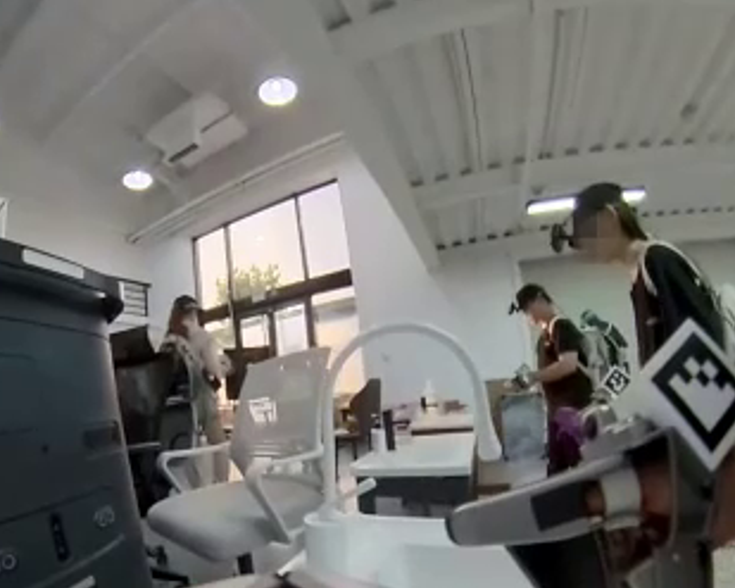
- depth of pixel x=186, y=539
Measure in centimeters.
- About 65.6 cm.
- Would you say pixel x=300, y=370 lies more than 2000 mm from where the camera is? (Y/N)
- N
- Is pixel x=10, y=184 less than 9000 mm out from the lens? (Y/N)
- Y
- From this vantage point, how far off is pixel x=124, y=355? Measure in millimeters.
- About 1341 mm.
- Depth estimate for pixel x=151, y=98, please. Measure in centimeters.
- 460.3 cm from the camera.
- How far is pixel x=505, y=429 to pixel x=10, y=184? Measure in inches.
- About 305.5 in.
